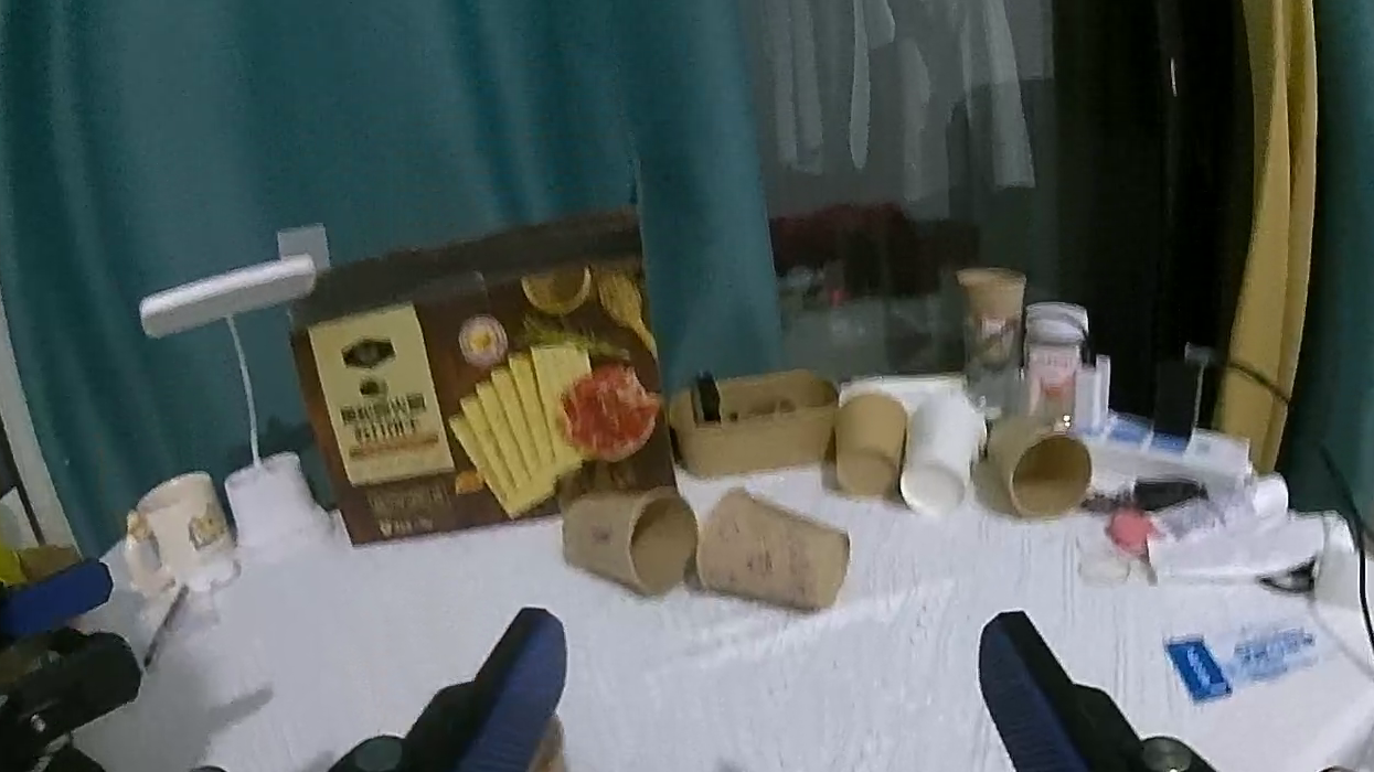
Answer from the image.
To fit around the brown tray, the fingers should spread 15.0 centimetres.
